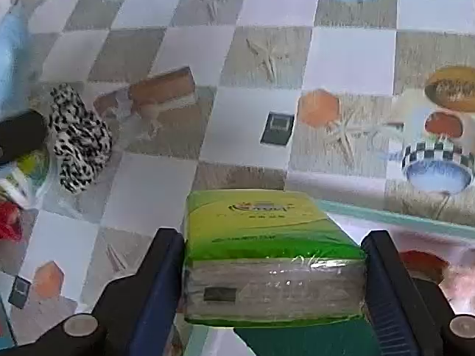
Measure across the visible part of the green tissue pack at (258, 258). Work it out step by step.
Physical span ≈ 4.4 cm
Edges: (185, 258), (364, 258)
Span in pixels = 364 - 185 = 179 px
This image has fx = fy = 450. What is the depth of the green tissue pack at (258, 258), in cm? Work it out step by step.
Depth = focal length × physical span / span in pixels = 450 × 4.4 / 179 = 11.1 cm
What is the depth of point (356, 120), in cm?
31.1
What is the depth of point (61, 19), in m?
0.448
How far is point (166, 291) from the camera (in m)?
0.099
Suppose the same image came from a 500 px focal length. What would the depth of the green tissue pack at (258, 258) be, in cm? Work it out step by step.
Depth = focal length × physical span / span in pixels = 500 × 4.4 / 179 = 12.3 cm
